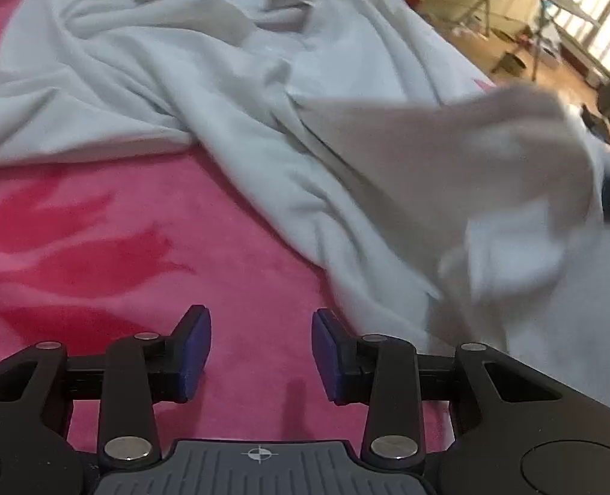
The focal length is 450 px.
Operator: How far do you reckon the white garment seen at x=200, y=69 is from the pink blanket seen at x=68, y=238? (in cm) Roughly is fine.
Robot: 13 centimeters
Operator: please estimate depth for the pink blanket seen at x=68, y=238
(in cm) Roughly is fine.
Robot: 18 centimeters
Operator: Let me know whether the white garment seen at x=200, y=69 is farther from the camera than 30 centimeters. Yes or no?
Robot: no
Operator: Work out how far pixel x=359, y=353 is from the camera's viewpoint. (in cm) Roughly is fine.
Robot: 10 centimeters
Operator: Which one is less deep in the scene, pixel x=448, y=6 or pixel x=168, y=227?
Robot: pixel x=168, y=227
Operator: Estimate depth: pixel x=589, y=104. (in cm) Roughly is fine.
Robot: 192 centimeters
